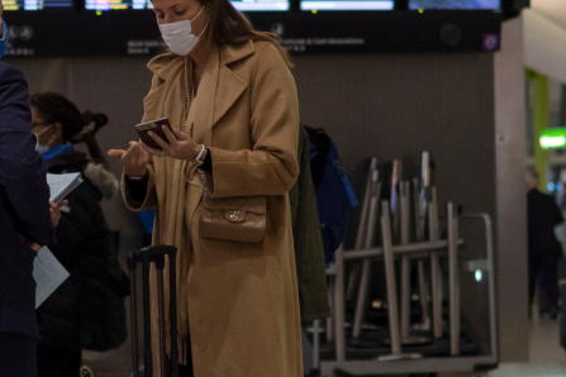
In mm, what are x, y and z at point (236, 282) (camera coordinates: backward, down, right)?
(-4699, 239, -119)

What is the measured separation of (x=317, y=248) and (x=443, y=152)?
643 cm

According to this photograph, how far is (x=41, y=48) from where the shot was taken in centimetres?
1091

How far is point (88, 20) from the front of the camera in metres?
11.0

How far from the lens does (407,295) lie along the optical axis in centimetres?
1104

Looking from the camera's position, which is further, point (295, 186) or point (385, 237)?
point (385, 237)

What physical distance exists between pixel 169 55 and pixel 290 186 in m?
0.59

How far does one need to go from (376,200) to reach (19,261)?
681 centimetres

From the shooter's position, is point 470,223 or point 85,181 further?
point 470,223

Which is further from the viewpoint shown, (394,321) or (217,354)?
(394,321)

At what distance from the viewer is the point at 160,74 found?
5.04m

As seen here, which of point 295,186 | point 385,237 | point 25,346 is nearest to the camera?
point 25,346

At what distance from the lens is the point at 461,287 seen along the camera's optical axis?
1183 cm

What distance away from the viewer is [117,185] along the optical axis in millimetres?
6273

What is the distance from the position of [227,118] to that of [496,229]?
285 inches

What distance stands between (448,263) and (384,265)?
1.34 feet

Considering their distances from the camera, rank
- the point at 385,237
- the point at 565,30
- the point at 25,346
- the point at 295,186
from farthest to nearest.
the point at 565,30 > the point at 385,237 > the point at 295,186 > the point at 25,346

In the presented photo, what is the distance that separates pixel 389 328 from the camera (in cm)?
1102

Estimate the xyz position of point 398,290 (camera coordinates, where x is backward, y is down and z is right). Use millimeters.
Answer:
(-11204, 617, 697)

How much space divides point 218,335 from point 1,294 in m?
0.62

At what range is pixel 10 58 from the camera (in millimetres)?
11230

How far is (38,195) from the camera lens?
4.31m

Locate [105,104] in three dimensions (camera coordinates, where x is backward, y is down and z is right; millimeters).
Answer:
(-11297, -506, -1067)
